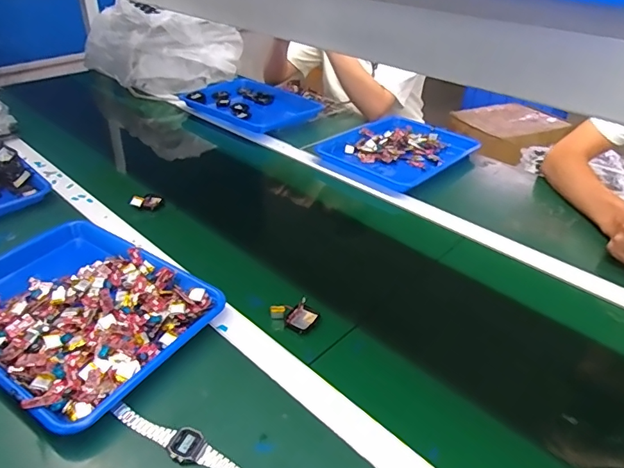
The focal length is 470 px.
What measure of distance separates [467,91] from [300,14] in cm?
247.1

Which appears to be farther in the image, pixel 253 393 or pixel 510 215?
pixel 510 215

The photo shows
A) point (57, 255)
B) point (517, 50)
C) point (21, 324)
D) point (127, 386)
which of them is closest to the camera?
point (517, 50)

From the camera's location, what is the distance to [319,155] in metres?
0.977

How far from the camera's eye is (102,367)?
51.2cm

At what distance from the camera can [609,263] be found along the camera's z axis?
77.0 centimetres

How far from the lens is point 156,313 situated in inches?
22.52

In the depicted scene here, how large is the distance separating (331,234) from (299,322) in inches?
47.35

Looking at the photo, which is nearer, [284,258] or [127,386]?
[127,386]

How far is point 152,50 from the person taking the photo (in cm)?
124.5

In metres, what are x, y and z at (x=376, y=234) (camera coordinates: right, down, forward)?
(0.231, 0.001, 1.711)

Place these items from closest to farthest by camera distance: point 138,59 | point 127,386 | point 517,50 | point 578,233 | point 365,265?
point 517,50, point 127,386, point 578,233, point 138,59, point 365,265

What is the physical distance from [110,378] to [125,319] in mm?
90

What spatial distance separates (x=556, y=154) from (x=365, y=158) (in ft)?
1.186

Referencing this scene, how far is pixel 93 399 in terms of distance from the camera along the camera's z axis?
48.1cm

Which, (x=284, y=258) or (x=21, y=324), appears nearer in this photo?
(x=21, y=324)

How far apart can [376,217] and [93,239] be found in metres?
0.881

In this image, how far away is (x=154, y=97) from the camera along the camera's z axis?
1.250m

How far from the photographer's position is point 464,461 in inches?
19.62

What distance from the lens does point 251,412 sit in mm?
498

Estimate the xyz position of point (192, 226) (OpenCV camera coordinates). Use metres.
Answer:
(-0.230, -0.014, 0.877)

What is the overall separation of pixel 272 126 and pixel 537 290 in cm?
70.4

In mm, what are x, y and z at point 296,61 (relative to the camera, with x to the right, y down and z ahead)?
(-46, -492, 1330)
